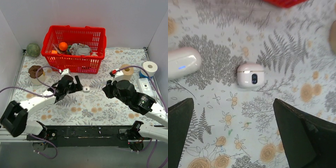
Left or right: where is the larger closed white oval case at [178, 63] relative to the jaws? Answer in a sentence.
=> The lateral correction needed for the larger closed white oval case at [178, 63] is to the left.
how much do we shift the wrist sideways to center the fingers on the small white charging case at [250, 75]
Answer in a sentence.
=> Measured sideways from the fingers, the position of the small white charging case at [250, 75] is 2.9 cm to the right.
I need the approach-axis distance from the fingertips to the small white charging case at [250, 75]. Answer in a sentence.
=> The gripper's remaining advance to be level with the small white charging case at [250, 75] is 8.8 cm.
In the approach direction, what's the distance between the fingertips and the larger closed white oval case at [178, 63]? Answer in a sentence.
=> Along the tool axis, the larger closed white oval case at [178, 63] sits beyond the tool tip by 6.5 cm.
